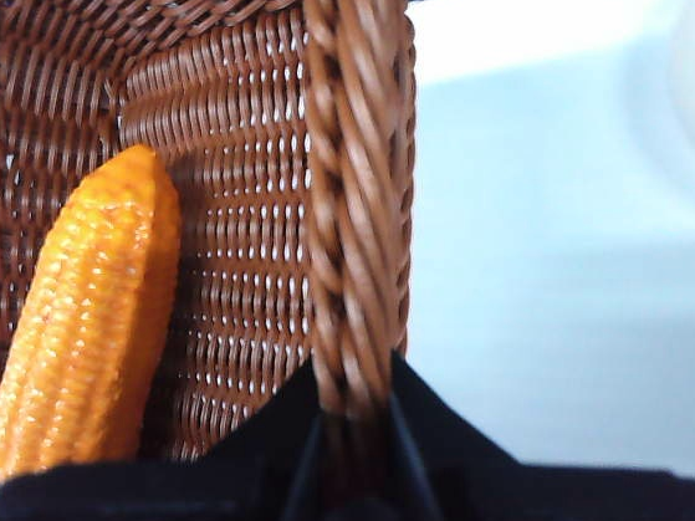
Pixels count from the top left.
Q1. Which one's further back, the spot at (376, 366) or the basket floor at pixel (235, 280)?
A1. The basket floor at pixel (235, 280)

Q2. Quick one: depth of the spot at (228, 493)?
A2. 55 millimetres

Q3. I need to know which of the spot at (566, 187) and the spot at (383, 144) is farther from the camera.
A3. The spot at (566, 187)

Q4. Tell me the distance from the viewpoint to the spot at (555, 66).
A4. 350 millimetres

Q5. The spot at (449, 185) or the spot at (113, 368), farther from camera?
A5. The spot at (449, 185)

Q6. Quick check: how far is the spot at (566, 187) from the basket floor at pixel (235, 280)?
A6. 206 millimetres

